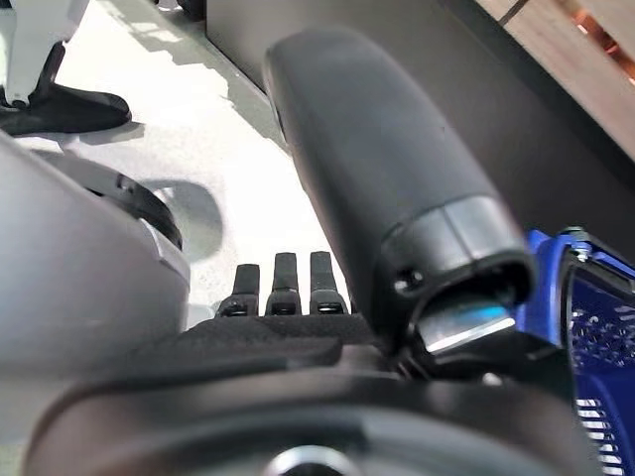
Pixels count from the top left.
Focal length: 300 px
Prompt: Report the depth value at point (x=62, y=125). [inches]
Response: 17 in

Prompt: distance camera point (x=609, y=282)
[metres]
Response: 0.26 m

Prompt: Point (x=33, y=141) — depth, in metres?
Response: 0.41 m

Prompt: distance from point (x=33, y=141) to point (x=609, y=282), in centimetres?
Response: 68 cm

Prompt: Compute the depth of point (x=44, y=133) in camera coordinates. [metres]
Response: 0.42 m

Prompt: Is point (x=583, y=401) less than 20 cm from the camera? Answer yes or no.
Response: No

